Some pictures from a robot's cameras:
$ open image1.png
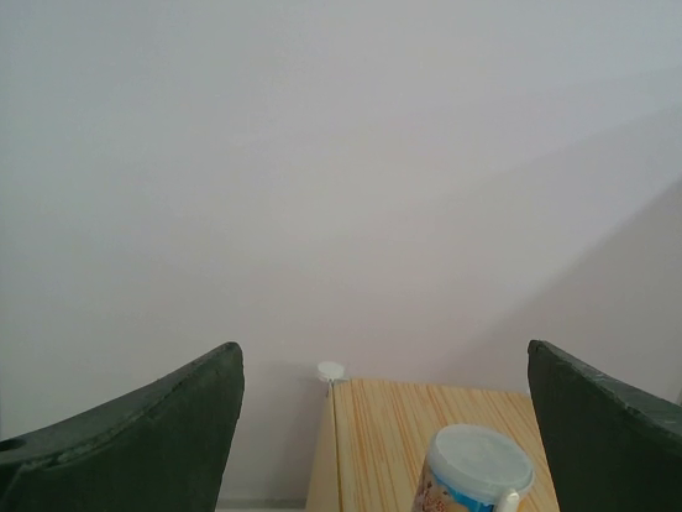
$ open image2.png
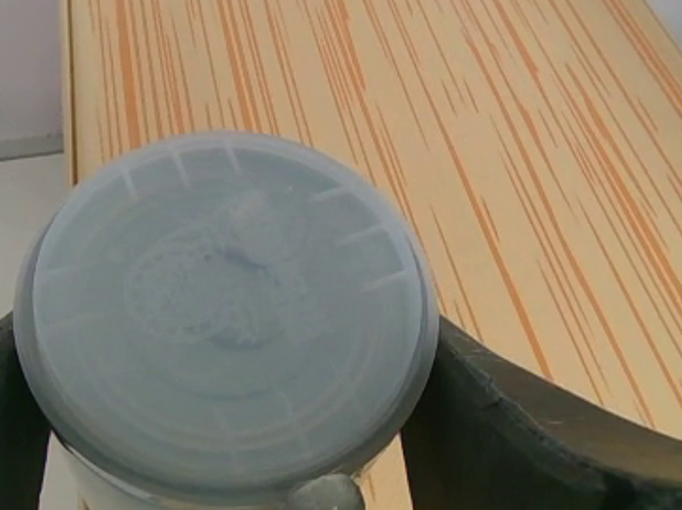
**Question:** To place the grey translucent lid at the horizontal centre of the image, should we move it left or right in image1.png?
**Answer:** left

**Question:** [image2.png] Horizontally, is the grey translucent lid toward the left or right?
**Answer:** left

